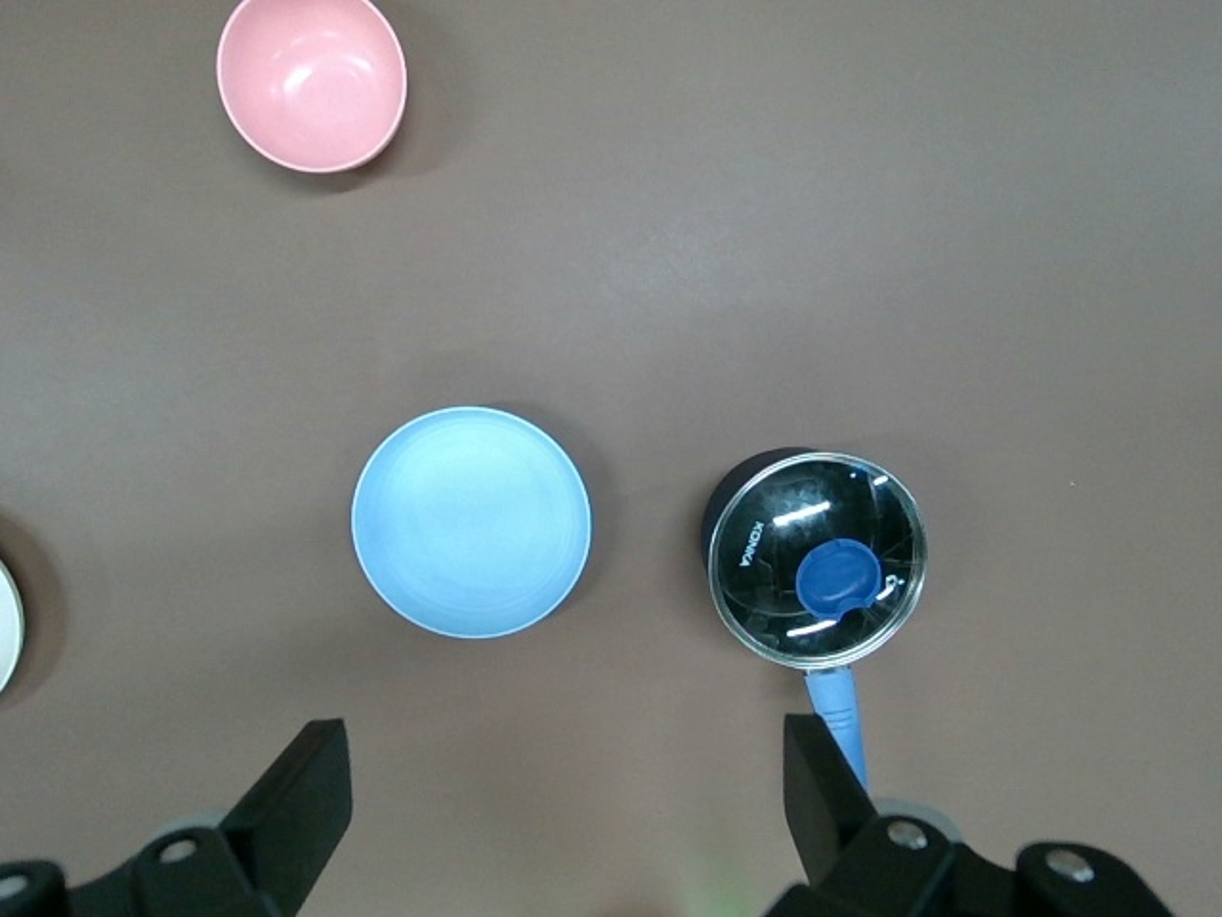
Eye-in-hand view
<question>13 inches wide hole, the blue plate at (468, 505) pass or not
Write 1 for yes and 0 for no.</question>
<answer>1</answer>
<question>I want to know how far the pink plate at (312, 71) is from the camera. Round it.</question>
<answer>23 inches.</answer>
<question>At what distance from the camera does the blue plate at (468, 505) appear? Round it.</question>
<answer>25 inches.</answer>
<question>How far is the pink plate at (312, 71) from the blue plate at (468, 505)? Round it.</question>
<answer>15 inches.</answer>
